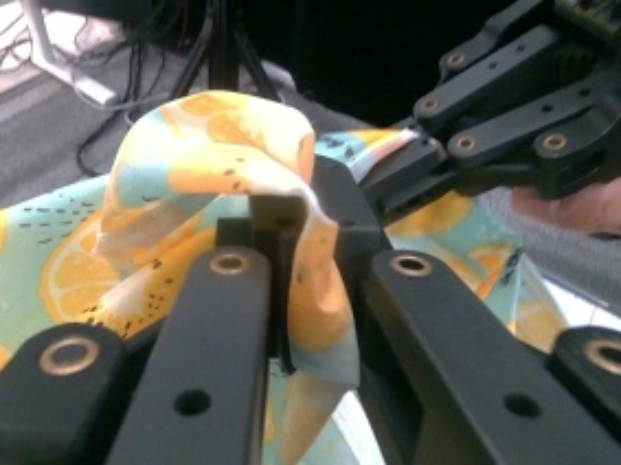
Operator: Going by depth from the camera, is the spot at pixel (396, 319) the nearer one relative to the spot at pixel (576, 101)? Return JSON.
Robot: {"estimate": true}
Operator: Find the distance between the fabric at (213, 183) and the camera. (in mm) A rough figure will do. Return JSON.
Robot: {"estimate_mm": 83}
Operator: Quick one: depth of the spot at pixel (516, 178)? (in mm) A rough figure will do. Return JSON.
Robot: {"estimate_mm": 147}
Operator: Which is nearer to the camera, would you say: the spot at pixel (453, 123) or the spot at pixel (119, 128)? Return JSON.
Robot: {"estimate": "spot at pixel (453, 123)"}
Operator: Give the depth of the spot at pixel (3, 62) relative to the camera. (in mm) A rough figure will do. Return JSON.
Robot: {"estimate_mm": 1625}
Operator: what is distance of the spot at pixel (571, 62) to the camera
(in mm) A rough figure will do. Return JSON.
Robot: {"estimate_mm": 154}
